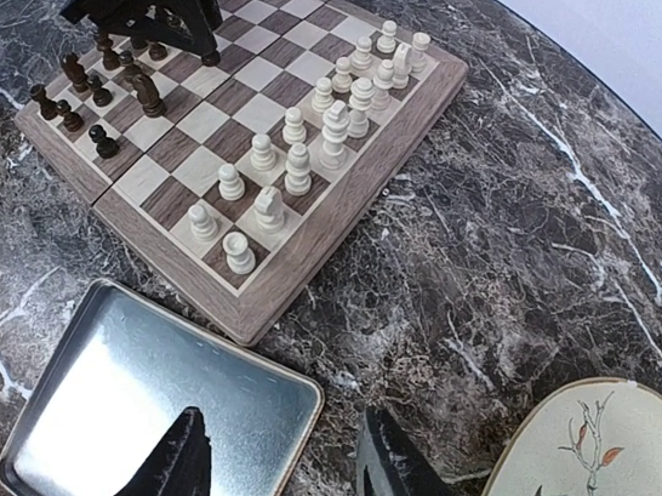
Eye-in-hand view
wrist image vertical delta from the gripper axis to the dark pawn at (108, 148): up by 0.4 inches
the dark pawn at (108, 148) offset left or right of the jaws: left by 5.0 inches
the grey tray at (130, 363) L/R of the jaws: left
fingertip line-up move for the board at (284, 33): right by 0.0 inches, up by 3.3 inches
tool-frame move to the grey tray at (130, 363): left by 3.9 inches, down by 4.1 inches, forward by 4.6 inches
